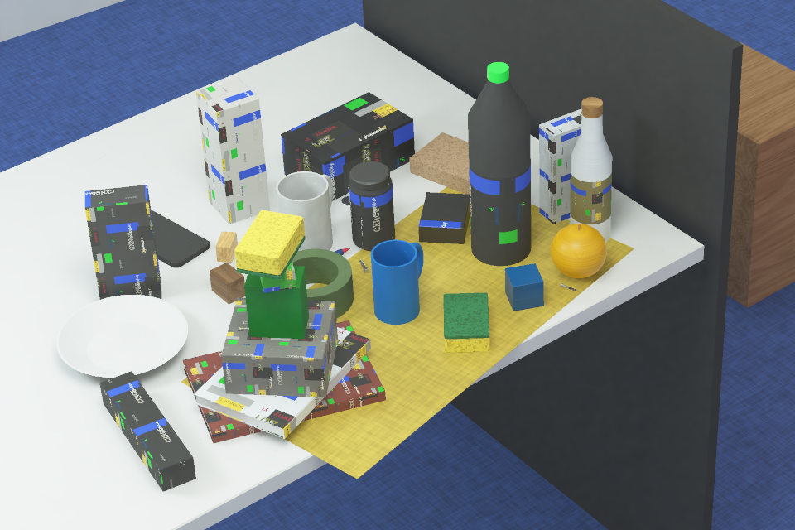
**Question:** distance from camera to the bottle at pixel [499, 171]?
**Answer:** Approximately 2.92 meters

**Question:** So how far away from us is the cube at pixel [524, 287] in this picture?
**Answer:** Approximately 2.91 meters

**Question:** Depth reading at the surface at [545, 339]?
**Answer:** Approximately 2.91 meters

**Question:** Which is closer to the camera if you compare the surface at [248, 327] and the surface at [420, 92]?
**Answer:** The surface at [248, 327]

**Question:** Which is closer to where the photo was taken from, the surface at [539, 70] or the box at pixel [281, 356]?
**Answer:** The box at pixel [281, 356]

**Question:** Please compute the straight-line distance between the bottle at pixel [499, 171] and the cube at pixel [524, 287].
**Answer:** Approximately 0.17 meters

